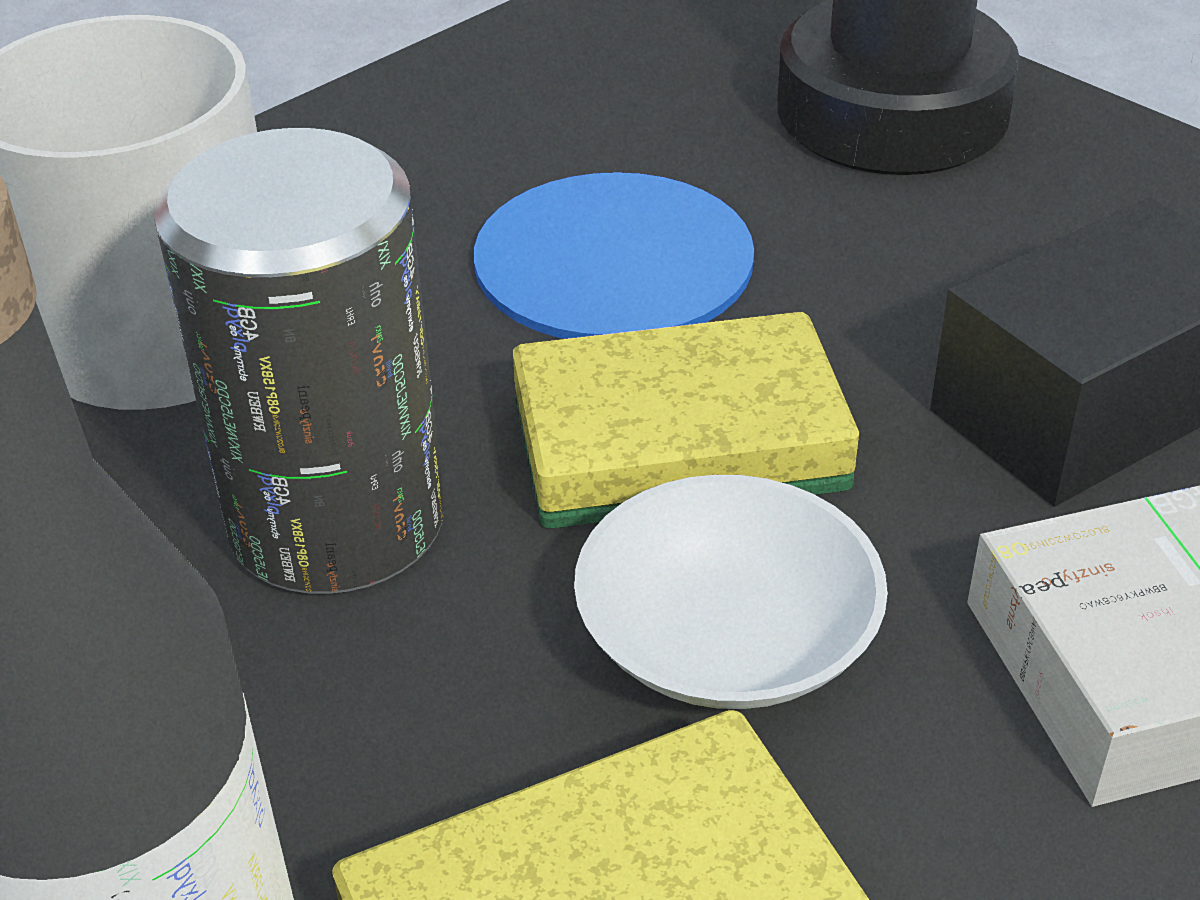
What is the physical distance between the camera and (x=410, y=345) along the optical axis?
454 millimetres

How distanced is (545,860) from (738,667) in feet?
0.31

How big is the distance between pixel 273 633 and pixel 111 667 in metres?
0.21

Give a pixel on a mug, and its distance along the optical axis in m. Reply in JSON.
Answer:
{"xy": [114, 189], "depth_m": 0.503}

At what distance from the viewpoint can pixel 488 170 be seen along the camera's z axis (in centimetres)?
66.5

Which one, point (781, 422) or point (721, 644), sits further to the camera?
point (781, 422)

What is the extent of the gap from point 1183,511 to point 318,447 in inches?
9.48

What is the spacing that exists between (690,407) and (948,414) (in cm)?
8.8

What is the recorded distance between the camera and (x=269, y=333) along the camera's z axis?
426 millimetres

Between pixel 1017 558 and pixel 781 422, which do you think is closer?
pixel 1017 558

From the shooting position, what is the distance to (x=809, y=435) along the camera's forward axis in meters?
0.51

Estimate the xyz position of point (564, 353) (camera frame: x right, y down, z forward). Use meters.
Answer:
(-0.011, -0.031, 0.538)

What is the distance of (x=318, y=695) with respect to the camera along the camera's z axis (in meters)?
0.47

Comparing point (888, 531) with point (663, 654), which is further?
point (888, 531)

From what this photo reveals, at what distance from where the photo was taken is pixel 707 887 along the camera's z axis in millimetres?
388

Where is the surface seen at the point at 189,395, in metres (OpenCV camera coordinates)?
(-0.137, -0.018, 0.560)

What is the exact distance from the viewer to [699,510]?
495 mm

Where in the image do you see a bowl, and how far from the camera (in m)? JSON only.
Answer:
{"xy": [730, 590], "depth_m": 0.487}

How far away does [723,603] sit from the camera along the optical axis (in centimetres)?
48.4
